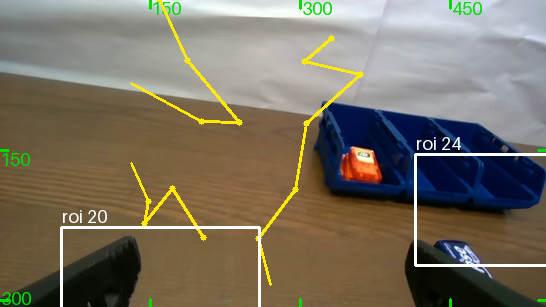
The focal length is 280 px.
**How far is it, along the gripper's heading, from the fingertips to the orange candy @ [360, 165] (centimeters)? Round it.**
28

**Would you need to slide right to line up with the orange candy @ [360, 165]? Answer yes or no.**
Yes.

